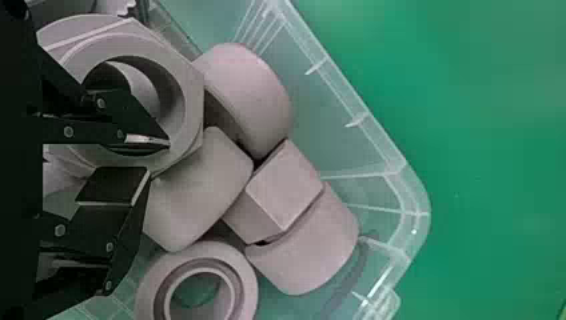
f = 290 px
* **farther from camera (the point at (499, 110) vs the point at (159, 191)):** the point at (499, 110)
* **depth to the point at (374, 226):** 24.7 cm
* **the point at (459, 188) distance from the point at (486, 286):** 15.7 cm
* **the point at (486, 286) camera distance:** 43.8 cm
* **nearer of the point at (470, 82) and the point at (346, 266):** the point at (346, 266)
